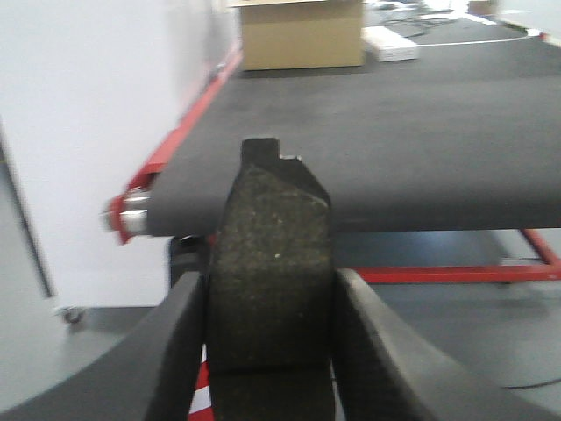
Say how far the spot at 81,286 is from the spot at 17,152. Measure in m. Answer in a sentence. In the real scene, the spot at 81,286 and the spot at 17,152 are separated by 0.49 m, point to point.
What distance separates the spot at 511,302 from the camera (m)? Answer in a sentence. Looking through the camera, the spot at 511,302 is about 1.54 m away.
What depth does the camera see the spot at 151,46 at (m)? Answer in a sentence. Looking through the camera, the spot at 151,46 is about 1.10 m away.
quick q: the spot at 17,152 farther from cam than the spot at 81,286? nope
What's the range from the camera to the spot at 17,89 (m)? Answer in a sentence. The range from the camera to the spot at 17,89 is 1.16 m.
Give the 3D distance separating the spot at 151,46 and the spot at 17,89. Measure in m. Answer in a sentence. Going straight from the spot at 151,46 to the spot at 17,89 covers 0.38 m.
